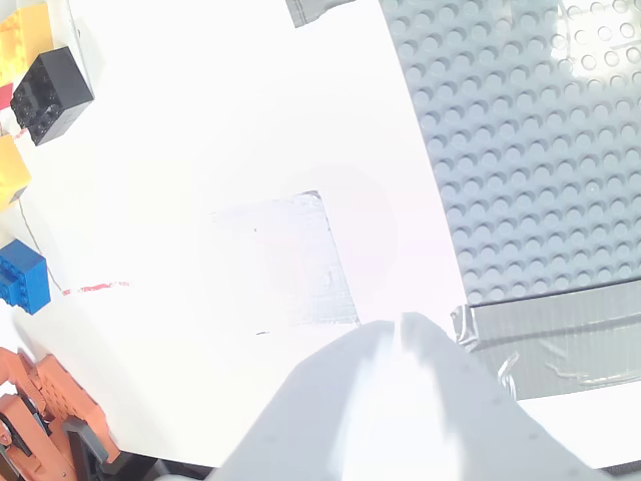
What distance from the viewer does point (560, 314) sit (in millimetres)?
185

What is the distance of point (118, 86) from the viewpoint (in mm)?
208

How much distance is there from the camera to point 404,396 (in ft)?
0.737

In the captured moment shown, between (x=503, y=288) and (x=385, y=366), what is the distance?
0.061 m

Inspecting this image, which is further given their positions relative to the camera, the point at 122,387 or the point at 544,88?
the point at 122,387

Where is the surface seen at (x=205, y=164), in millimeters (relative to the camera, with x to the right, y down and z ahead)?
(-57, -22, 209)

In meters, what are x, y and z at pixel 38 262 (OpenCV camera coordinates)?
(-0.180, 0.024, 0.264)

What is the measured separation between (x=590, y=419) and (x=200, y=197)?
0.190 metres

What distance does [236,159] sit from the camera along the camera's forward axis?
0.204 meters

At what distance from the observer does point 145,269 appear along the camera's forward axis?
24.3 centimetres

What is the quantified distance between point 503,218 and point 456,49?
5.8 cm

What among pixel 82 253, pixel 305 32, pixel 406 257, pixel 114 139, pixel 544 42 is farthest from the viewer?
pixel 82 253

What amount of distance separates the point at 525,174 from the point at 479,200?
0.061 ft

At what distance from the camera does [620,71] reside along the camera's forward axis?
0.146 metres

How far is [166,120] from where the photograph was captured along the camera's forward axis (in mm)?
207

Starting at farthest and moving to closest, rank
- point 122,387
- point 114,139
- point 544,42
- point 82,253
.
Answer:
point 122,387 > point 82,253 > point 114,139 > point 544,42

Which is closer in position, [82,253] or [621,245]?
[621,245]

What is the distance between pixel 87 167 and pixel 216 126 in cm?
8.0

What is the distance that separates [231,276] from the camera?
0.745ft

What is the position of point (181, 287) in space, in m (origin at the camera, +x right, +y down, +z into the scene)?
(-0.077, 0.031, 0.240)

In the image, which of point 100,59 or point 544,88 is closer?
point 544,88

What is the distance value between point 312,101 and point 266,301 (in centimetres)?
8.7

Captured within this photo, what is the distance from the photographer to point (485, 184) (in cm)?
17.7
